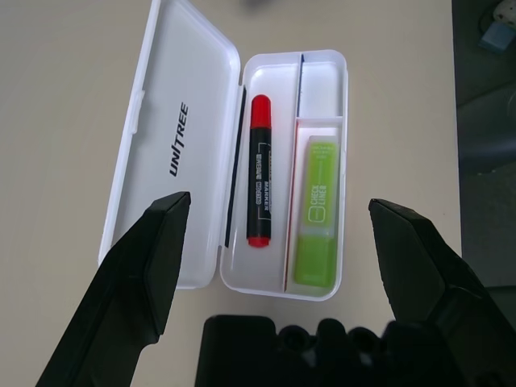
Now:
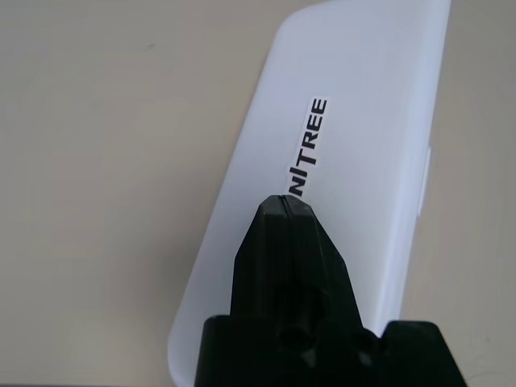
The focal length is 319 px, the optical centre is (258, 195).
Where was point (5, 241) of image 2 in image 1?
[97, 239]
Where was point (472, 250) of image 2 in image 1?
[394, 178]
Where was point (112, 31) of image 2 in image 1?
[130, 86]
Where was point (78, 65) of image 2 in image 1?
[113, 115]
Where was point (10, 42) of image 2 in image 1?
[66, 111]
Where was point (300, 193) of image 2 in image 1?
[268, 165]
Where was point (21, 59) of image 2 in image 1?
[76, 120]
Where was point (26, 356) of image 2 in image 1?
hidden
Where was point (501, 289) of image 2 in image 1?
[416, 198]
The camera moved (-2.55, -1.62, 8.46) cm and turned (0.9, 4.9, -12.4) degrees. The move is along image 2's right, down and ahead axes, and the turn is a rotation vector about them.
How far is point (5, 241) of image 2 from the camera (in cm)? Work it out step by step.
Same point in image 1: (97, 239)
Lens distortion: small
Without the rotation = (97, 239) rotated by (-0.9, -4.9, 12.4) degrees = (54, 206)
Parallax in x = 54 - 5 = 49 px
Pixels from centre = 54 - 258 = -204 px
Depth = (focal length * move right - pixels from centre * move ahead) / parallax = (319 * (-2.55) - (-204) * 8.46) / 49 = (-813.45 - (-1725.84)) / 49 = 912.39 / 49 = 18.6 cm
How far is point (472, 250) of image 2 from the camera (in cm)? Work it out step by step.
Same point in image 1: (394, 178)
Lens distortion: small
Without the rotation = (394, 178) rotated by (-0.9, -4.9, 12.4) degrees = (363, 209)
Parallax in x = 363 - 472 = -109 px
Pixels from centre = 363 - 258 = 105 px
Depth = (focal length * move right - pixels from centre * move ahead) / parallax = (319 * (-2.55) - 105 * 8.46) / (-109) = (-813.45 - 888.3) / (-109) = -1701.75 / (-109) = 15.6 cm
